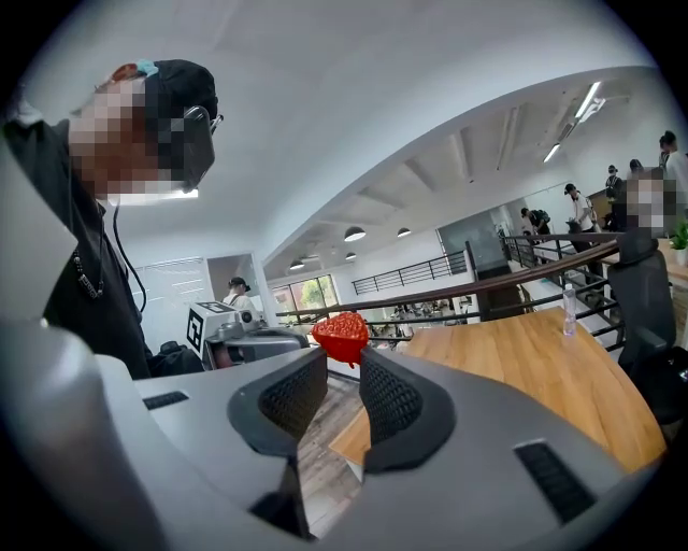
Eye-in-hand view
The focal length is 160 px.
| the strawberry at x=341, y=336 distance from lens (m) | 0.11 |
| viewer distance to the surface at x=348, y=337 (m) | 0.11 |
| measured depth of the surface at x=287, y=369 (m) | 0.08 |
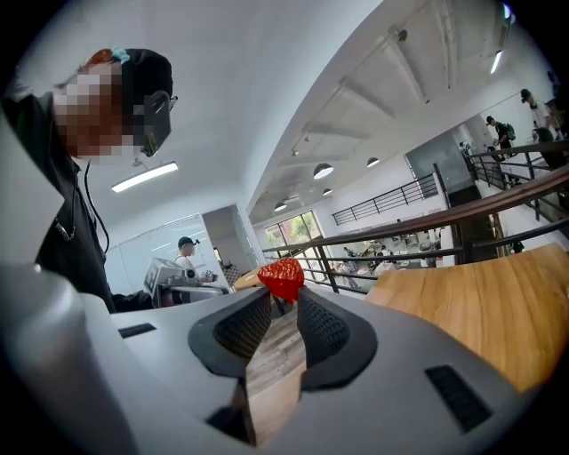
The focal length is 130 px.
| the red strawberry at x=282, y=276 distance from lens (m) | 0.10 |
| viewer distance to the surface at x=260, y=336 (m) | 0.08 |
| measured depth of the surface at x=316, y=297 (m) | 0.08 |
